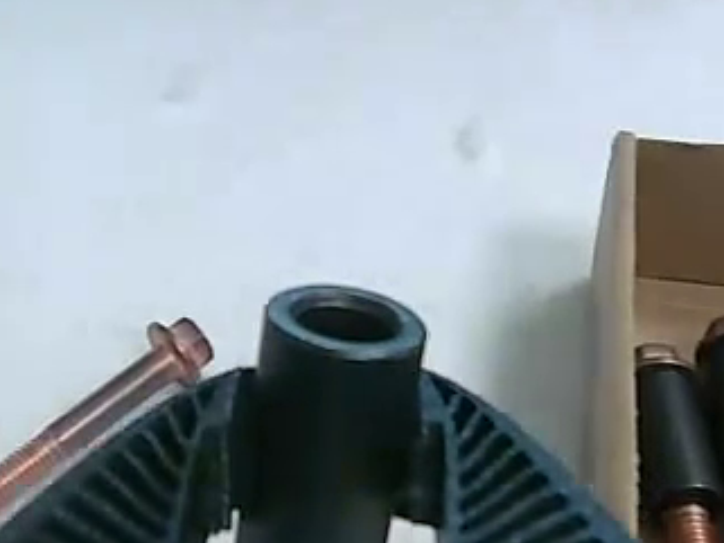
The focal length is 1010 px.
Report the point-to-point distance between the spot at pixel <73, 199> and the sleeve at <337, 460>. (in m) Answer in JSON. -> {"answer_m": 0.255}
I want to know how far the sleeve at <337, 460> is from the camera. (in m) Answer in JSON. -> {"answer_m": 0.126}
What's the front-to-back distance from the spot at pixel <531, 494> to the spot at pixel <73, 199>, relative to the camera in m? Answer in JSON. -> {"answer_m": 0.249}
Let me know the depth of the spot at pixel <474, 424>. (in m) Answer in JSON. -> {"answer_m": 0.122}
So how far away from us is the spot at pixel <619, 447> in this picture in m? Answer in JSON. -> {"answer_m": 0.214}
